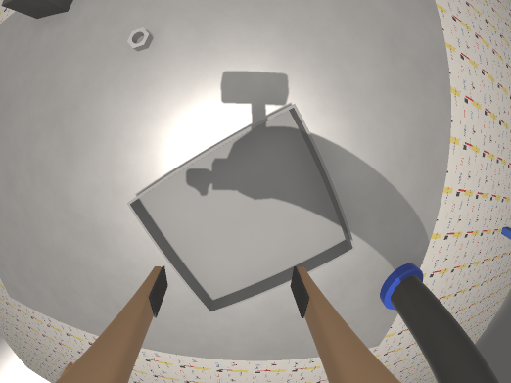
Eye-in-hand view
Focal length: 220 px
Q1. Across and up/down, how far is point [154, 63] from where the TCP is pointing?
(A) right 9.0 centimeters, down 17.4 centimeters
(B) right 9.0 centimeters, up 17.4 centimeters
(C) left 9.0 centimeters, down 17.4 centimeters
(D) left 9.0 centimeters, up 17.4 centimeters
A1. D

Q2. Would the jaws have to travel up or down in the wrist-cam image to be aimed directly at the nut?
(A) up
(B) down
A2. A

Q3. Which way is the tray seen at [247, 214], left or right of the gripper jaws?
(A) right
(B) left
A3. A

